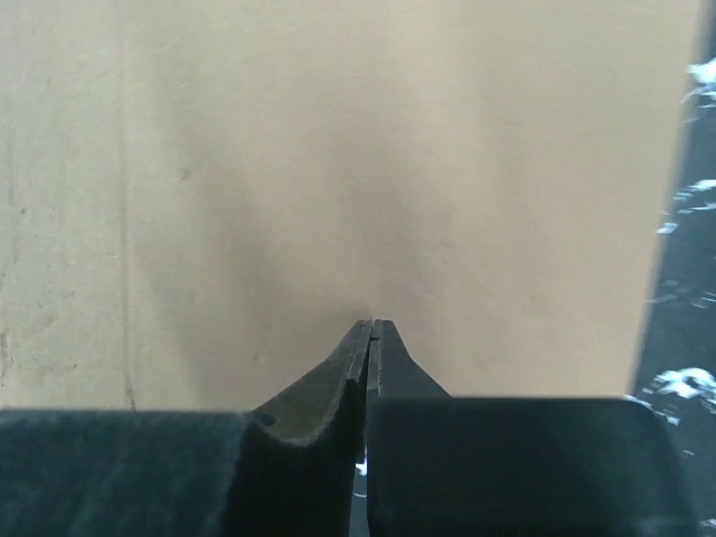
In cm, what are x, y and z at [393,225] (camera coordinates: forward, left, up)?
(23.3, -1.7, 2.1)

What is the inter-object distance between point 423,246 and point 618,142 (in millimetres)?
105

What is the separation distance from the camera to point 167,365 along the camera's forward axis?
251mm

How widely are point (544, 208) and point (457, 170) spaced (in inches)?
1.84

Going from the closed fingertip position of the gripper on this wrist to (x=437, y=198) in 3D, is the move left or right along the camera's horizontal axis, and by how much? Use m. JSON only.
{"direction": "right", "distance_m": 0.034}

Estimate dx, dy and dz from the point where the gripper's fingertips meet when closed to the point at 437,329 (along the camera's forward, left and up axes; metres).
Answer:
(0.093, -0.037, -0.012)

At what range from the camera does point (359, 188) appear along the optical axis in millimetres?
231

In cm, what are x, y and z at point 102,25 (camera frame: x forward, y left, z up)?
(22.2, 11.2, 10.7)

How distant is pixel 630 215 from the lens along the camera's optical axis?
0.228m

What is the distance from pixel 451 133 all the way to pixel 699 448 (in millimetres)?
218

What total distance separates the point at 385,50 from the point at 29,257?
0.195 meters

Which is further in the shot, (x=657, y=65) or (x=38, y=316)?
(x=38, y=316)

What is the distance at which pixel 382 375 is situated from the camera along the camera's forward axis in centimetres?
9.6

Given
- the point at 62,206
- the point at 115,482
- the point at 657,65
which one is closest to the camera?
the point at 115,482

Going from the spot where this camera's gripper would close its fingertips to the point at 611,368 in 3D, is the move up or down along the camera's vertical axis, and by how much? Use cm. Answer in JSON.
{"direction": "down", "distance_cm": 3.3}

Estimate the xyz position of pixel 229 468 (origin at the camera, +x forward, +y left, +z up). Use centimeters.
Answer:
(3.2, 0.8, -1.3)

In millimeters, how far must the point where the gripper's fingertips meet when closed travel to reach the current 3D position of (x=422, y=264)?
94

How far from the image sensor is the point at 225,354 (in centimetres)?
24.8

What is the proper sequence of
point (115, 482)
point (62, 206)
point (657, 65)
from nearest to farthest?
point (115, 482), point (657, 65), point (62, 206)

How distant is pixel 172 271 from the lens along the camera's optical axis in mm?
242

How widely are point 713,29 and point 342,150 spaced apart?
18.0 cm

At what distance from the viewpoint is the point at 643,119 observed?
8.65 inches

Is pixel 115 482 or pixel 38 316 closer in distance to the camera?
pixel 115 482

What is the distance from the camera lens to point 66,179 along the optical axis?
0.236 m

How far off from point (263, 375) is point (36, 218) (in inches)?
5.12

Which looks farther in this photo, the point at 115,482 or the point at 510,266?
the point at 510,266

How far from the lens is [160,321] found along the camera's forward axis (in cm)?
24.7
